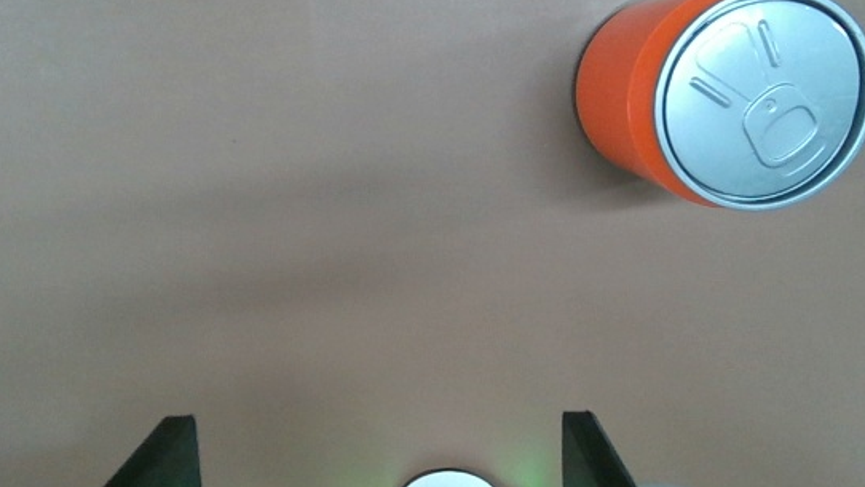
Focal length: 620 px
Along the tool's pointing axis, how far past the tip is the can @ (x=723, y=101) (cm)? -> 29.8 centimeters
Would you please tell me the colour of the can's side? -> The side of the can is orange.
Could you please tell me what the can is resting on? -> The can is standing on a plain, flat surface.
What planar nudge makes the fingers point straight at the can @ (x=723, y=101) (cm)? -> 23.5 centimeters to the right, 9.6 centimeters up
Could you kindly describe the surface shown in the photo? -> It is a plain, smooth, greyish-brown surface with some soft shadows and a faint greenish glow near the bottom.
